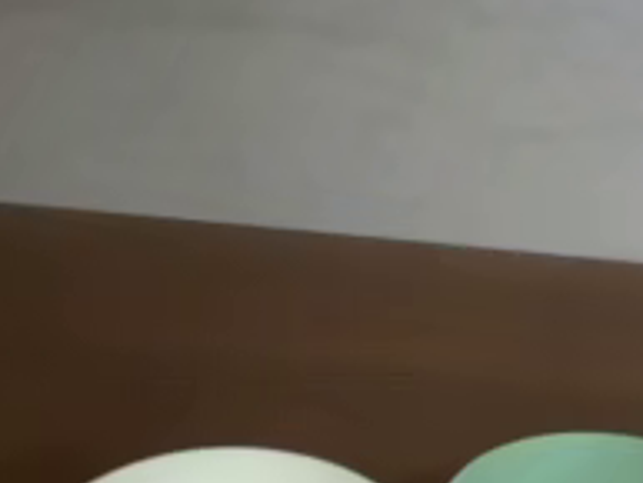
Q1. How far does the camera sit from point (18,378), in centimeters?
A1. 47.7 cm

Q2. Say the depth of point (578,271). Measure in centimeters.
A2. 60.5 cm

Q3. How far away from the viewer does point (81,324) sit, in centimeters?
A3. 52.6 cm

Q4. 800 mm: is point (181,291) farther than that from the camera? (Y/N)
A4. N

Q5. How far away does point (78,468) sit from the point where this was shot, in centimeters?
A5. 41.6 cm

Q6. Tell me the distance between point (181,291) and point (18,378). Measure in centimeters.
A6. 11.3 cm

